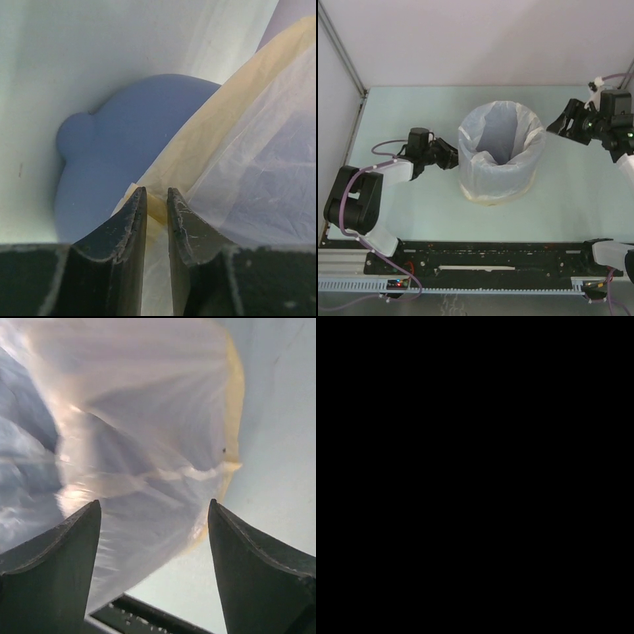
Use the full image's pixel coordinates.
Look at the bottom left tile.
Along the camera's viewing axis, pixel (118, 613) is fifty-three centimetres out.
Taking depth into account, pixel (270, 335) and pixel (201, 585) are thirty-six centimetres apart.
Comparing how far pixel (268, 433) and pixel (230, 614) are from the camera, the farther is pixel (268, 433).
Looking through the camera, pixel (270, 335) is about thirty-six centimetres away.
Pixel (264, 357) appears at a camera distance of thirty-seven centimetres.
